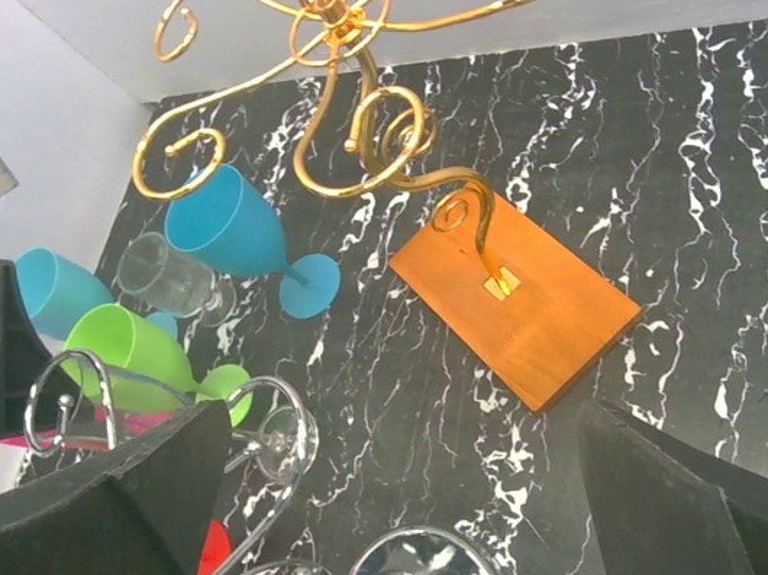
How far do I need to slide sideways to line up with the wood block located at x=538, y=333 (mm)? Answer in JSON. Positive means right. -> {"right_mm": 113}
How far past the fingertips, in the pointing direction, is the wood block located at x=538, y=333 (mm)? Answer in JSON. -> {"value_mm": 255}
